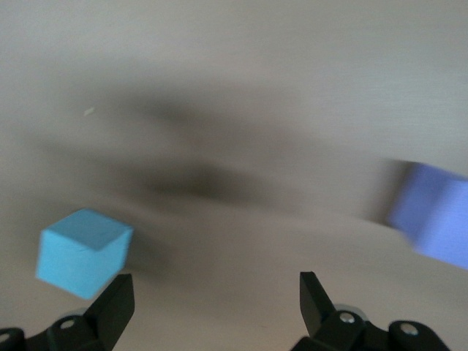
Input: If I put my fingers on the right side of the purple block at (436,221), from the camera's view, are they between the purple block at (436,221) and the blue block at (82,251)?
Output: no
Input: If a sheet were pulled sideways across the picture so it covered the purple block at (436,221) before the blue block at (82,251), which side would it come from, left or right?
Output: right
